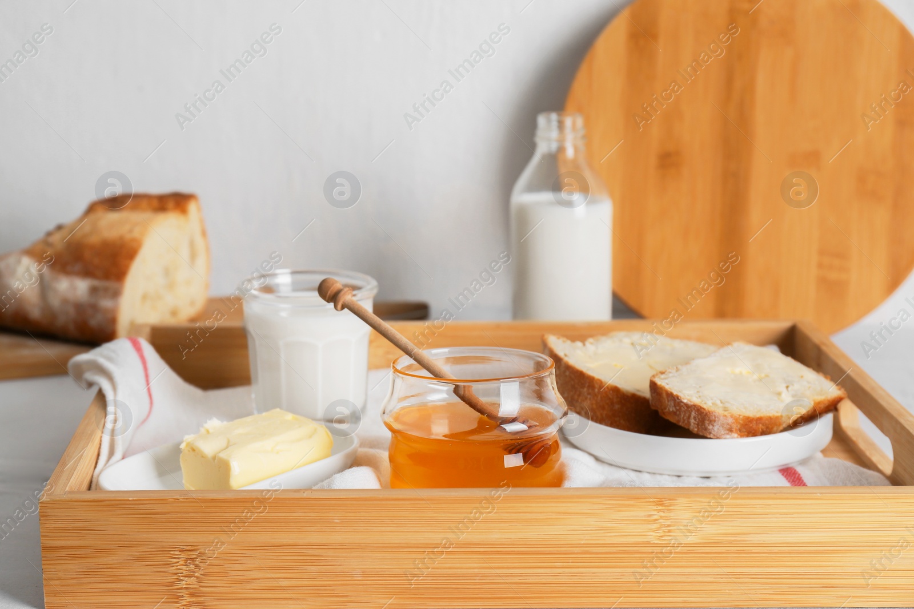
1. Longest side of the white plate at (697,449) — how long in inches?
5in
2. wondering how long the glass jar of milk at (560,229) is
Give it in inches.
6in
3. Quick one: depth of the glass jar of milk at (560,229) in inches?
33in
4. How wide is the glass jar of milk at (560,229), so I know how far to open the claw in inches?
3in
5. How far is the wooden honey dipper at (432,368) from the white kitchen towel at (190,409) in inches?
8in
